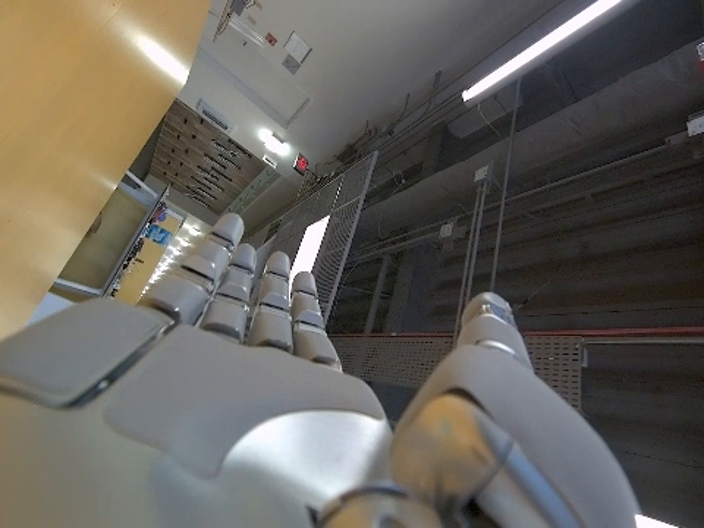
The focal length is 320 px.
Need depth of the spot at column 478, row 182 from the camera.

Close to 279.2 cm.

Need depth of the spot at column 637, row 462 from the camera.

Close to 211.8 cm.

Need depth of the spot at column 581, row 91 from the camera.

Close to 405.0 cm.

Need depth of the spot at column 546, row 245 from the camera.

Close to 342.5 cm.

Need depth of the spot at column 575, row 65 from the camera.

Close to 394.8 cm.

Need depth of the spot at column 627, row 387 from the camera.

Close to 233.9 cm.

